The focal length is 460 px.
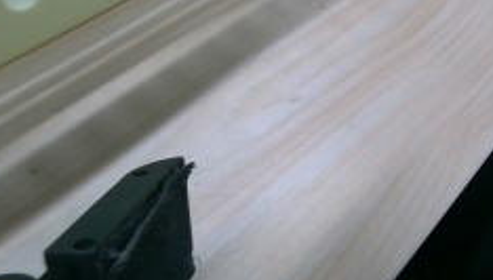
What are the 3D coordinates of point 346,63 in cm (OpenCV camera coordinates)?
(3.5, -2.7, 15.7)

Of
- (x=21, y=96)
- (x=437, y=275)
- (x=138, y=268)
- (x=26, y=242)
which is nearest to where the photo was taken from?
(x=138, y=268)

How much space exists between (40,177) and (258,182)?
5.6 cm

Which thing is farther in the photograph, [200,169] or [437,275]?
[437,275]

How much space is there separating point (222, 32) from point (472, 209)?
0.20 meters

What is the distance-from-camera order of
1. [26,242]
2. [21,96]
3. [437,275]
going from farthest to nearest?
[437,275] > [21,96] > [26,242]

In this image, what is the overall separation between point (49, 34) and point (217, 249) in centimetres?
8.1

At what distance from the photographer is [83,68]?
14.6cm

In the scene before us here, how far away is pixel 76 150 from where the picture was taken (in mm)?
132

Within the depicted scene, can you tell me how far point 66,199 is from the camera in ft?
0.41

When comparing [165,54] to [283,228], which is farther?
[165,54]

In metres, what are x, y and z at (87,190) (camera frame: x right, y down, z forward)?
(-0.040, 0.013, 0.126)

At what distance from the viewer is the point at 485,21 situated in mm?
177

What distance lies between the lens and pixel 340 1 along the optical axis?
173 mm

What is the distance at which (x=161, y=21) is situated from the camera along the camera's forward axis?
0.518 feet

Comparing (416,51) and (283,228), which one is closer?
(283,228)

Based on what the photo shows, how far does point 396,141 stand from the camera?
0.14m

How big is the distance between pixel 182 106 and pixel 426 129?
0.261ft

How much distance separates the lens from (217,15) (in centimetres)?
16.2

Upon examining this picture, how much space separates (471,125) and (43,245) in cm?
13.4

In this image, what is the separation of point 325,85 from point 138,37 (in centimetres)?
6.2

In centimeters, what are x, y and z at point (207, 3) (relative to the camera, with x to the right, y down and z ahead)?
(-1.3, -4.8, 16.4)

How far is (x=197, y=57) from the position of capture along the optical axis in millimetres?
152
